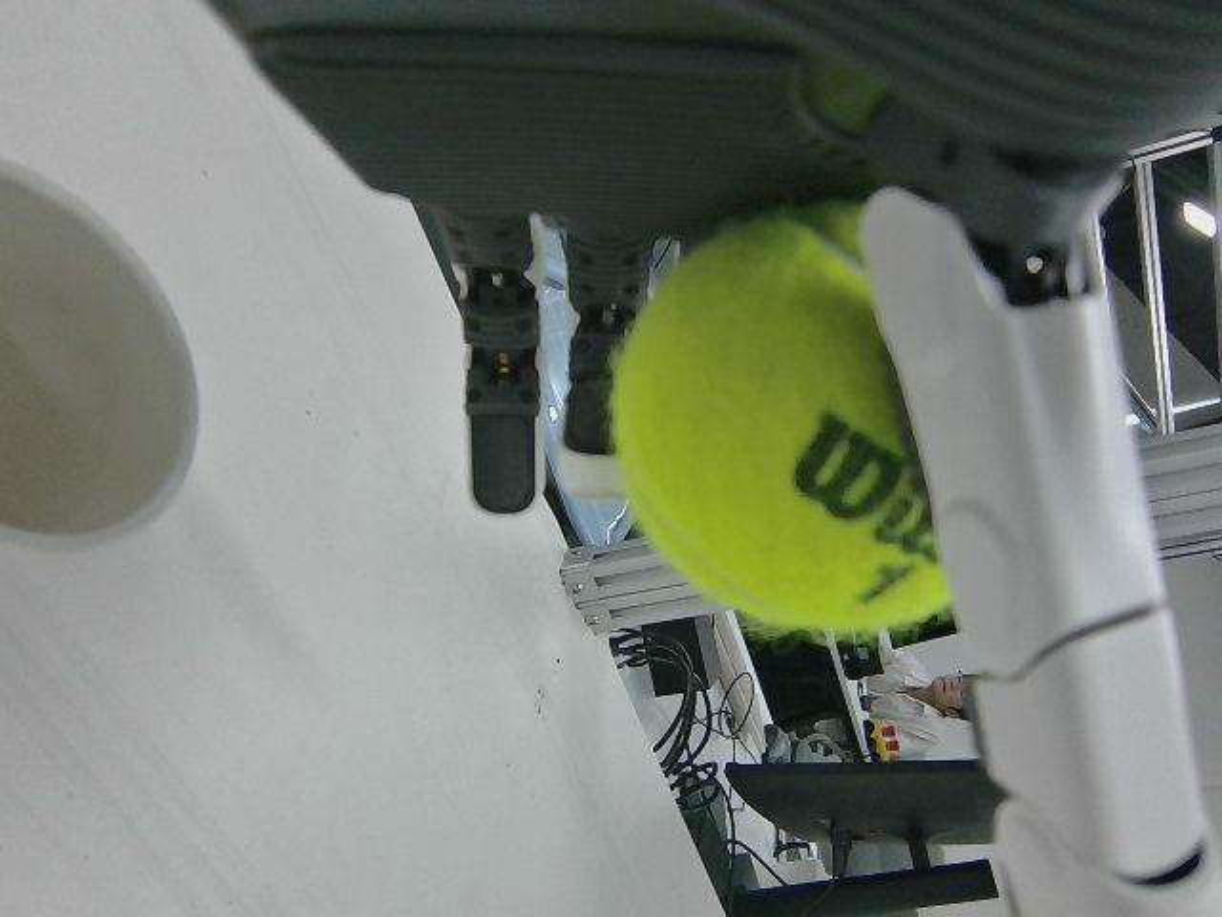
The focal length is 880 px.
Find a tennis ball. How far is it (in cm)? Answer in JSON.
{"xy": [783, 430], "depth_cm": 9.4}
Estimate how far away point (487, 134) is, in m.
0.085
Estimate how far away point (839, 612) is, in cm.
10.4
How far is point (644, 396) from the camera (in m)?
0.107
